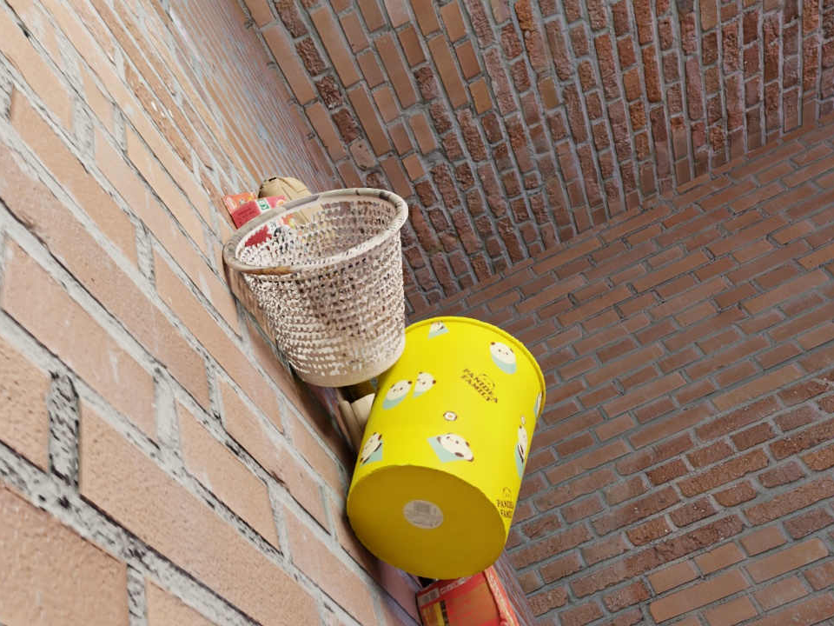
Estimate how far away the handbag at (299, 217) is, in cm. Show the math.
Endpoints: (263, 181), (331, 243)
Physical size: about 15.2 cm
Size in the image = sqrt((331 - 263)^2 + (243 - 181)^2) = 92 px
Focal length: about 800 px
Depth = focal length * physical size / size in the image = 800 * 15.2 / 92 = 132.2 cm
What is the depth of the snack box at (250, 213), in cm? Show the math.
Endpoints: (222, 199), (290, 199)
Physical size: about 9.6 cm
Size in the image = 290 - 222 = 68 px
Depth = focal length * physical size / size in the image = 800 * 9.6 / 68 = 112.9 cm
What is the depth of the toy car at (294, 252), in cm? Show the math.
Endpoints: (288, 225), (288, 274)
Physical size: about 6.7 cm
Size in the image = 274 - 225 = 49 px
Depth = focal length * physical size / size in the image = 800 * 6.7 / 49 = 109.4 cm
